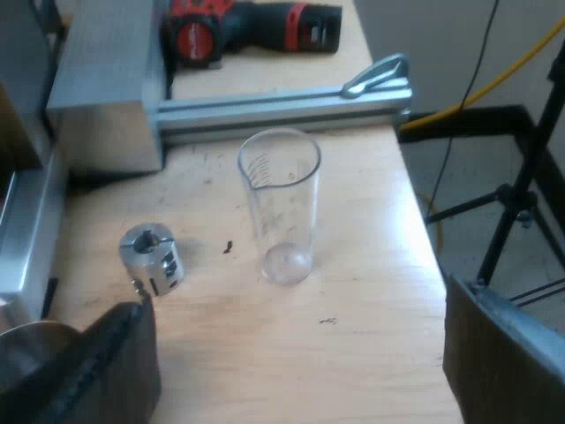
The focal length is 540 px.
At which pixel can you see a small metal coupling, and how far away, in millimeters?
(152,258), 394 millimeters

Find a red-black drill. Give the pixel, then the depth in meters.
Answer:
[252,25], 0.619 meters

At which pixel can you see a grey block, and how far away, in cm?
(106, 84), 46.1 cm

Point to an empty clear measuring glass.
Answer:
[281, 205]

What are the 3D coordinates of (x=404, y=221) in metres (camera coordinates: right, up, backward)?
(0.098, 0.000, -0.463)

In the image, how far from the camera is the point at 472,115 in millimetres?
1624

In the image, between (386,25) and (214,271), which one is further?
(386,25)

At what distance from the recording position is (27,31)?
16.99 inches

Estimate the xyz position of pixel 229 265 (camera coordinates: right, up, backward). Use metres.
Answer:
(-0.049, -0.036, -0.437)

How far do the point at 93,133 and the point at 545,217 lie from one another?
1.31 m

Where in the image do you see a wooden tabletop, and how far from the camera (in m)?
(353, 353), 0.382 m

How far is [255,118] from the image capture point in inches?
20.48

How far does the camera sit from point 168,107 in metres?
0.52

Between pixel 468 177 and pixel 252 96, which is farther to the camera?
pixel 468 177

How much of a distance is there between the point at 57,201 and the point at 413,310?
0.30m

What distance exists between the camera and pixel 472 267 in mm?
1355

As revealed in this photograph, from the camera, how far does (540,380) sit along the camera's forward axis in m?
0.08

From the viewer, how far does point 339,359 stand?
379mm

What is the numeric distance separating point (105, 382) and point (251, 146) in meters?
0.29

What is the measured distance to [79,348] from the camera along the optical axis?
84mm

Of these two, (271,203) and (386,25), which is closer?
(271,203)

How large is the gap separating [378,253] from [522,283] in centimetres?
101.6
